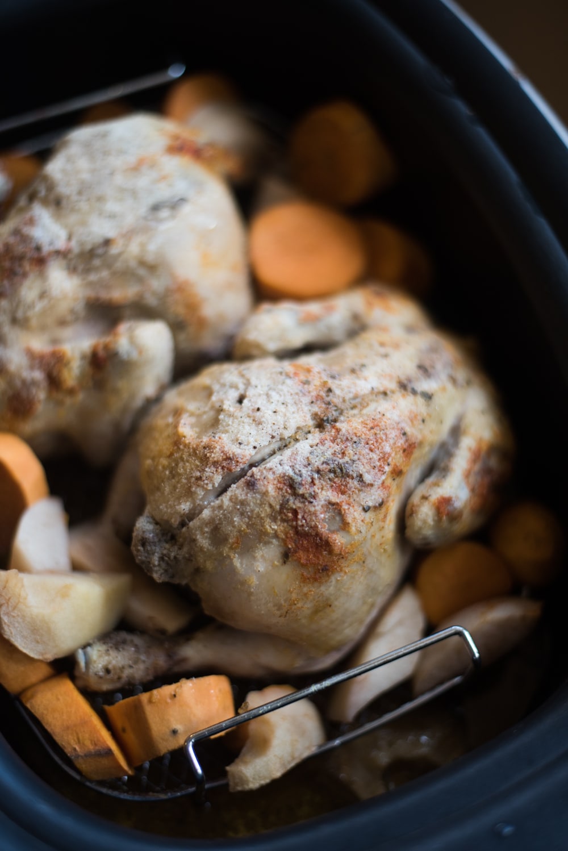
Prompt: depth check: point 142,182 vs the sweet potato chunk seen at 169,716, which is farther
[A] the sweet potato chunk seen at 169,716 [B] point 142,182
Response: B

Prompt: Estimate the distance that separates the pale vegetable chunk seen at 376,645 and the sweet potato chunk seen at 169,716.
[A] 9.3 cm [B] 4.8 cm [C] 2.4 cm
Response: A

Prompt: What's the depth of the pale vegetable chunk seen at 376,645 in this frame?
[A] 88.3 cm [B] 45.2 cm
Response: B

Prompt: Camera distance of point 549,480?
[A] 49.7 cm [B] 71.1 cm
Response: A

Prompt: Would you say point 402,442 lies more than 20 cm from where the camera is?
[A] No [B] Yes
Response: B

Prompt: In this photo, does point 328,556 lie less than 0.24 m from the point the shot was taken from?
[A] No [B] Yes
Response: A

